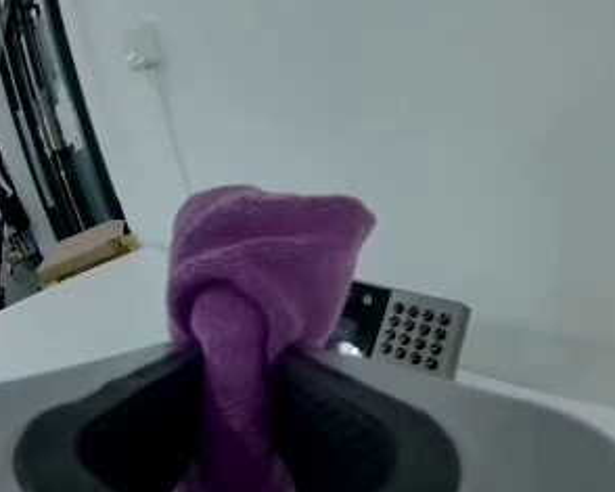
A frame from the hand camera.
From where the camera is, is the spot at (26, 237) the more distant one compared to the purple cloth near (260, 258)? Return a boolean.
true

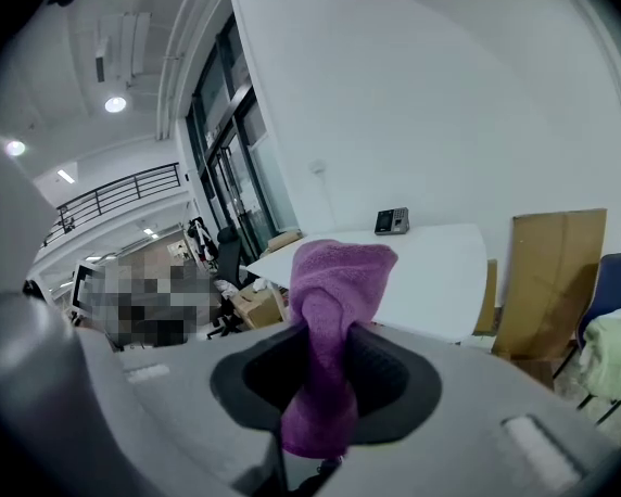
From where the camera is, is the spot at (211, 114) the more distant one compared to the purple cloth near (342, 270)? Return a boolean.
true

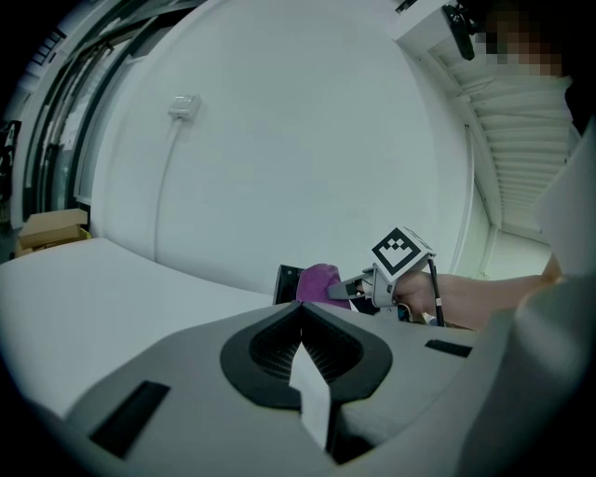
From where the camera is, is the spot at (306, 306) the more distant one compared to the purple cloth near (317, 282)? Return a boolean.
false

